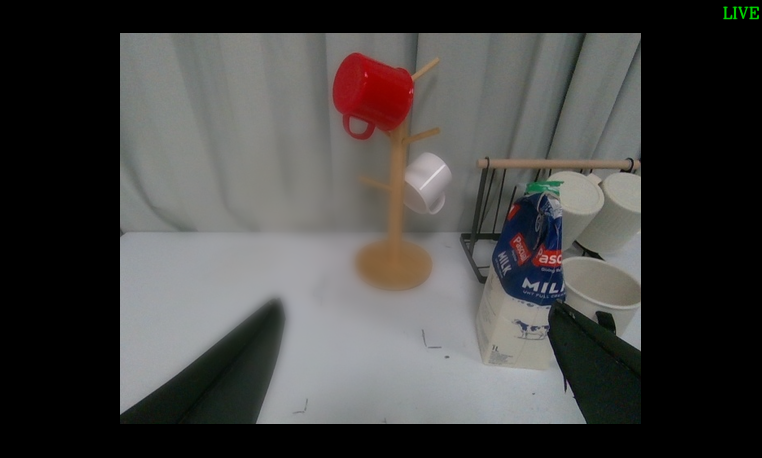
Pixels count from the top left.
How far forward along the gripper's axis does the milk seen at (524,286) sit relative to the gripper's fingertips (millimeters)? 163 mm
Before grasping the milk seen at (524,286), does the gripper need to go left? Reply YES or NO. NO
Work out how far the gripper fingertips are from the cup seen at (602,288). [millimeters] 430 mm
